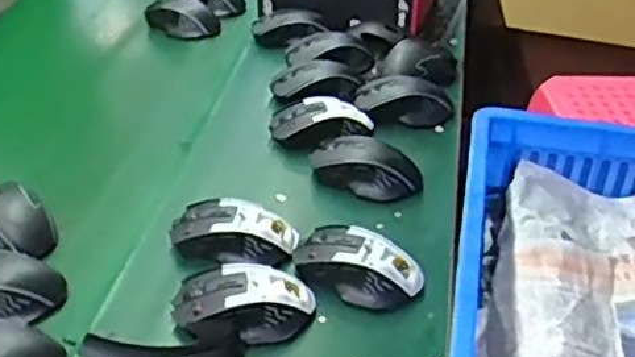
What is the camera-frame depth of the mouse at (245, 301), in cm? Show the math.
Edges: (180, 286), (314, 317)
Actual span parallel to the image plane ≈ 11.7 cm
Span in the image = √((314 - 180)² + (317 - 286)²) = 138 px
Focal length ≈ 760 px
Depth = focal length · actual span / span in the image = 760 · 11.7 / 138 = 64.4 cm
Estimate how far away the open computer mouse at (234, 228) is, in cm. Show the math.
Edges: (170, 228), (299, 238)
Actual span parallel to the image plane ≈ 12.2 cm
Span in the image = √((299 - 170)² + (238 - 228)²) = 129 px
Depth = focal length · actual span / span in the image = 760 · 12.2 / 129 = 71.9 cm
